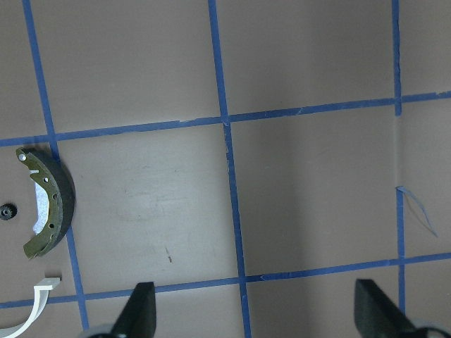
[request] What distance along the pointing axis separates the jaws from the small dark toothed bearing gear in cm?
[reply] 29.1cm.
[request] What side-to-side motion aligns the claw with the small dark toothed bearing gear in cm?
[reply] 32.0cm to the left.
